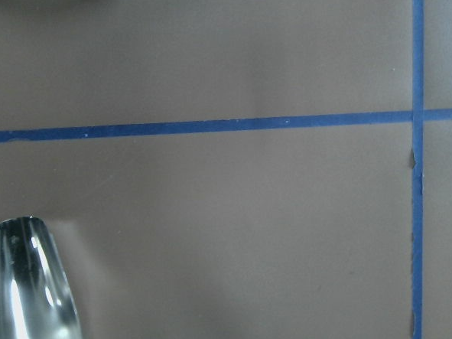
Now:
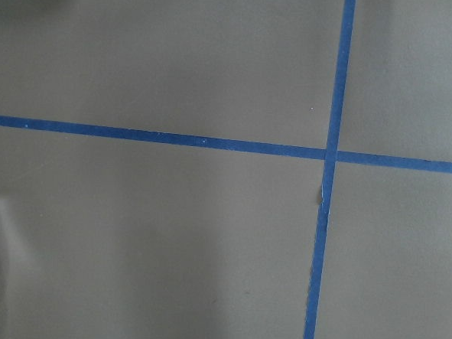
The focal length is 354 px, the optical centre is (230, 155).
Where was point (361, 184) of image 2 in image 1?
[450, 141]
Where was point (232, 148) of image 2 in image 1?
[317, 124]
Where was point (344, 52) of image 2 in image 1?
[418, 6]
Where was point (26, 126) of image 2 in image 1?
[86, 136]
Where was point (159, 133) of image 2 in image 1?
[237, 120]
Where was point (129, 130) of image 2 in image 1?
[204, 122]
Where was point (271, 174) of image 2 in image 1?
[361, 145]
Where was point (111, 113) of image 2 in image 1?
[181, 106]
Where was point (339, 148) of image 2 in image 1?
[425, 107]
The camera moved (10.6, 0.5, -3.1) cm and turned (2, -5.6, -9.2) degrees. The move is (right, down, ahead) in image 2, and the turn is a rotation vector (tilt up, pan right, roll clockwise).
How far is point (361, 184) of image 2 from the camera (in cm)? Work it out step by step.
Same point in image 1: (450, 141)
Lens distortion: small
Corrected for the turn = (450, 141) rotated by (-2, 5.6, 9.2) degrees = (500, 194)
Parallax in x = 500 - 361 = 139 px
Pixels from centre = 500 - 230 = 270 px
Depth = (focal length * move right - pixels from centre * move ahead) / parallax = (354 * 10.6 - 270 * (-3.1)) / 139 = (3752.4 - (-837)) / 139 = 4589.4 / 139 = 33.0 cm
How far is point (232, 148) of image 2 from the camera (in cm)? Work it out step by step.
Same point in image 1: (317, 124)
Lens distortion: small
Corrected for the turn = (317, 124) rotated by (-2, 5.6, 9.2) degrees = (357, 153)
Parallax in x = 357 - 232 = 125 px
Pixels from centre = 357 - 230 = 127 px
Depth = (focal length * move right - pixels from centre * move ahead) / parallax = (354 * 10.6 - 127 * (-3.1)) / 125 = (3752.4 - (-393.7)) / 125 = 4146.1 / 125 = 33.2 cm
